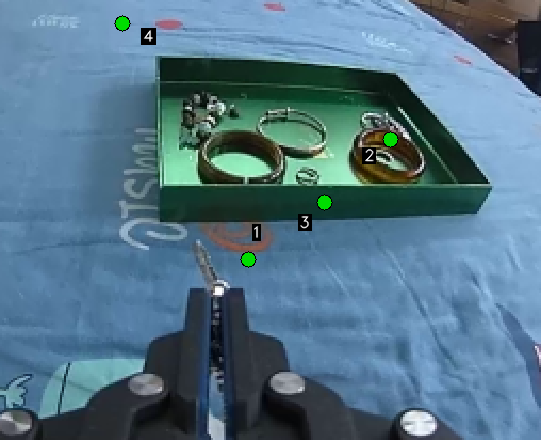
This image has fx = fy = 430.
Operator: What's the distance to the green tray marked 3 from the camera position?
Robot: 32.2 centimetres.
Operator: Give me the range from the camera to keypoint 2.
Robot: 42.8 centimetres.
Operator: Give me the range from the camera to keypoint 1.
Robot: 29.4 centimetres.
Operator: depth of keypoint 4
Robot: 56.5 centimetres.
